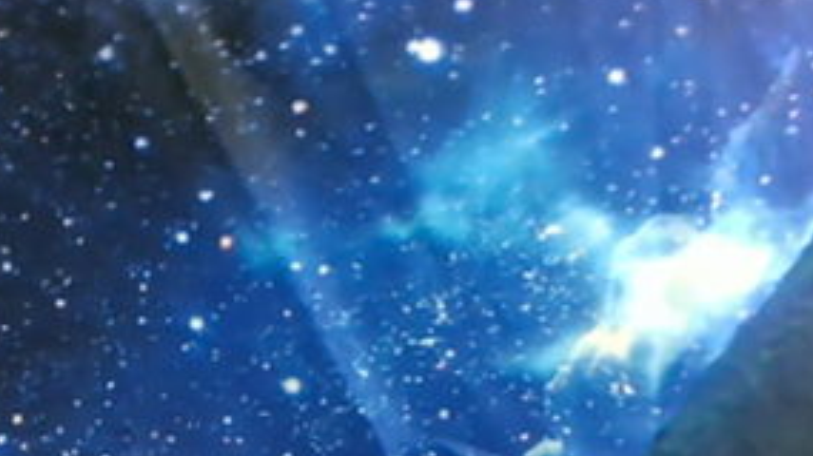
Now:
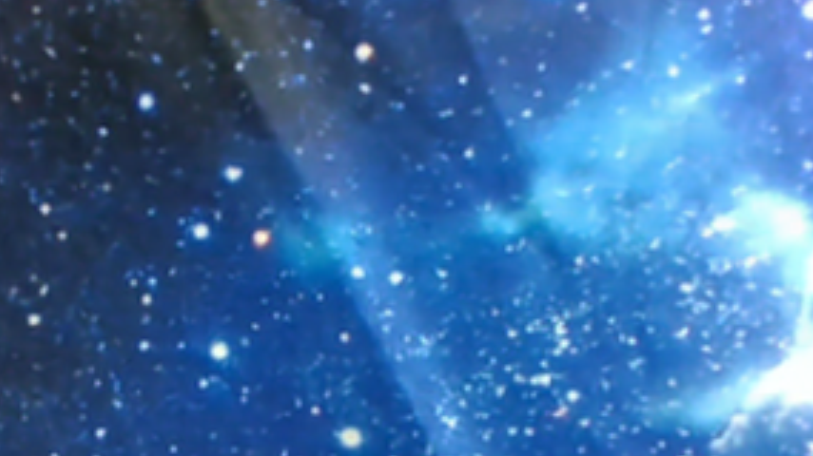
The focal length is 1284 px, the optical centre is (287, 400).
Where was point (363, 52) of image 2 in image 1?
[299, 107]
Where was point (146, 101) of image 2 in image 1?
[141, 142]
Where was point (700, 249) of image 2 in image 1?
[537, 247]
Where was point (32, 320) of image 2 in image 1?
[59, 303]
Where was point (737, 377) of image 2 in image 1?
[563, 338]
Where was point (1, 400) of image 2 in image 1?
[37, 362]
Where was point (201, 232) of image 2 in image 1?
[182, 238]
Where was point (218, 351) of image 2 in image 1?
[195, 324]
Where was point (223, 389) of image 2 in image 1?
[200, 351]
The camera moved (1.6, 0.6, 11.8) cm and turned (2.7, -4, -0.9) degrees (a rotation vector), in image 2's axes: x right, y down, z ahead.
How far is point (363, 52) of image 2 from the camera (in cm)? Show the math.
Same point in image 1: (299, 107)
Lens distortion: small
Without the rotation = (299, 107) rotated by (-2.7, 4, 0.9) degrees = (392, 170)
Shift in y = 170 − 52 = 118 px
Pixels from centre = 170 − 400 = -230 px
Depth = (focal length × move down − pixels from centre × move ahead) / shift = (1284 × 0.6 − (-230) × 11.8) / 118 = (770.4 − (-2714)) / 118 = 3484.4 / 118 = 29.5 cm
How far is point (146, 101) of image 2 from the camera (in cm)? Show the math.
Same point in image 1: (141, 142)
Lens distortion: small
Without the rotation = (141, 142) rotated by (-2.7, 4, 0.9) degrees = (236, 204)
Shift in y = 204 − 101 = 103 px
Pixels from centre = 204 − 400 = -196 px
Depth = (focal length × move down − pixels from centre × move ahead) / shift = (1284 × 0.6 − (-196) × 11.8) / 103 = (770.4 − (-2312.8)) / 103 = 3083.2 / 103 = 29.9 cm
